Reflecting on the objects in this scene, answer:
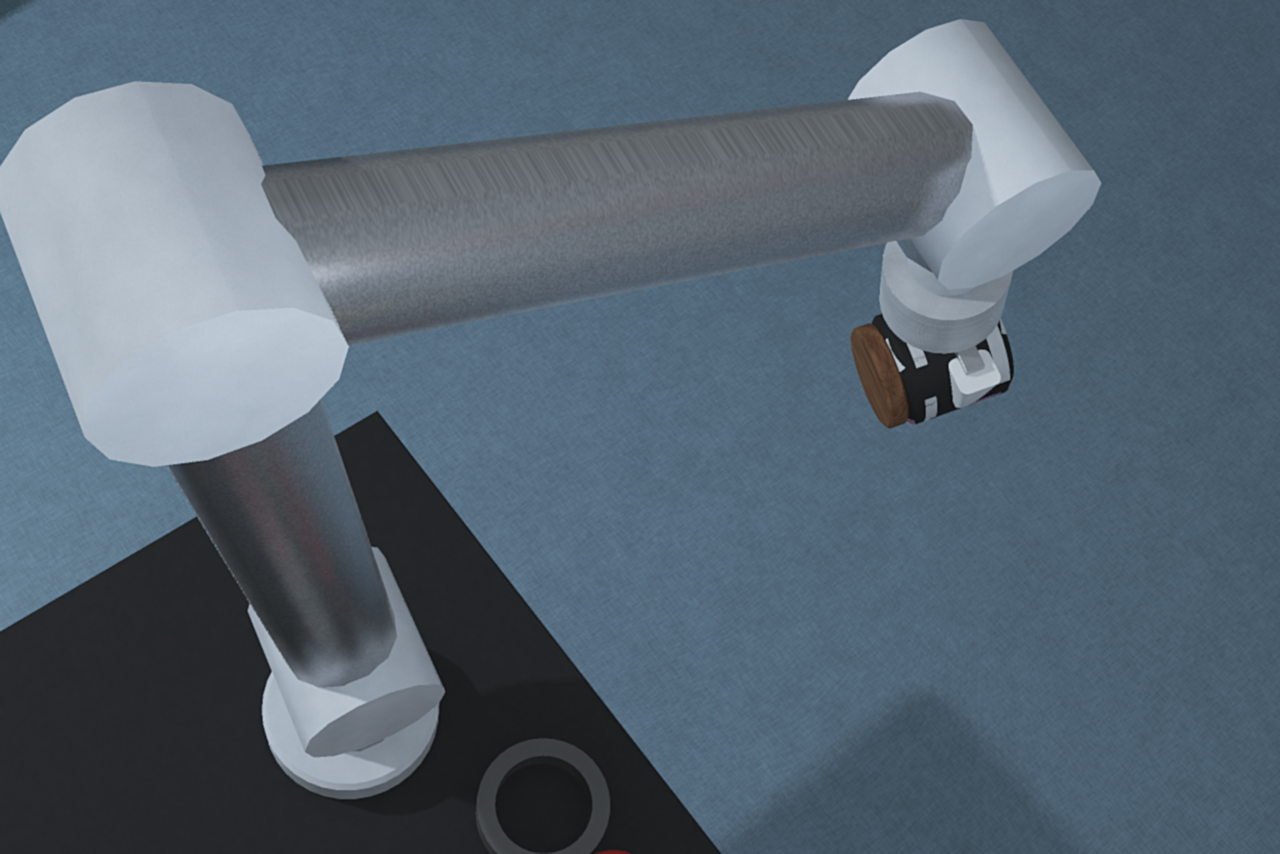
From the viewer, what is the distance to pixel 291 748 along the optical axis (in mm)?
1134

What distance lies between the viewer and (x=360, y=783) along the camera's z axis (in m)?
1.129

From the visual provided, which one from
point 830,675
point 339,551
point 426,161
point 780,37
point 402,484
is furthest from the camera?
point 780,37

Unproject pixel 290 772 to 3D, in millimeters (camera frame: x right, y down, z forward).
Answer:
(-269, 265, 1138)

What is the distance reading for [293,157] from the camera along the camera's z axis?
7.218 feet

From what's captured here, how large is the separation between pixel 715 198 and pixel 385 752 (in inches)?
24.32

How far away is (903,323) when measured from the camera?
0.978 meters

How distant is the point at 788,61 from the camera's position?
2427mm

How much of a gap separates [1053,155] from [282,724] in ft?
2.341

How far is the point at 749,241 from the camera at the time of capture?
2.364ft

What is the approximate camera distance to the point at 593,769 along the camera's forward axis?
1.170 meters

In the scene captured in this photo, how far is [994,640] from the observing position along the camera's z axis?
6.532ft

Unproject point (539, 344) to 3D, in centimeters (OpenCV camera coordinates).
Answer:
(-14.3, -11.7, 210.8)

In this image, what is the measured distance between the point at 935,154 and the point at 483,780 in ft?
2.055

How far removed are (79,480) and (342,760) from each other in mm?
944

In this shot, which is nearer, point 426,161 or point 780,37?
point 426,161

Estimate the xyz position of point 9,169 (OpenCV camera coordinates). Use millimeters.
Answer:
(-243, -99, 571)

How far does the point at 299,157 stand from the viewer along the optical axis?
2.202m

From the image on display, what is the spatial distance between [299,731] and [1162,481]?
151.0 cm

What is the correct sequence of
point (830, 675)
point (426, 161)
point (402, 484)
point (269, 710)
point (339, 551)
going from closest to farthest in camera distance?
point (426, 161) → point (339, 551) → point (269, 710) → point (402, 484) → point (830, 675)

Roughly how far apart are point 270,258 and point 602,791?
28.00 inches

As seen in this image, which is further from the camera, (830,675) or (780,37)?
(780,37)
